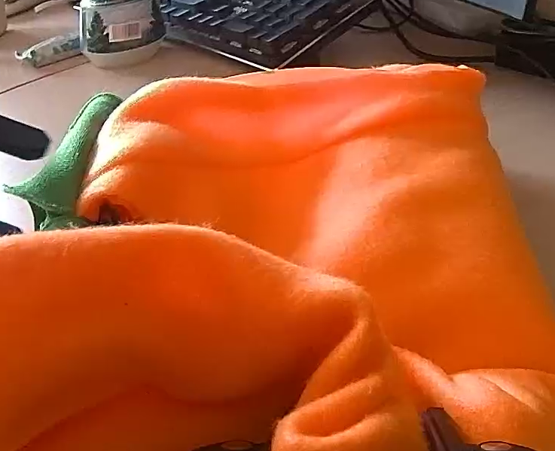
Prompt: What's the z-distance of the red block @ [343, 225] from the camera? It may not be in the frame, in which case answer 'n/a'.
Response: n/a

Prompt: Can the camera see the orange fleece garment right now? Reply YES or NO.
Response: YES

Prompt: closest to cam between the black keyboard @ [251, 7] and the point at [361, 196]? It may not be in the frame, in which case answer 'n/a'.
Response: Pretty sure it's the point at [361, 196].

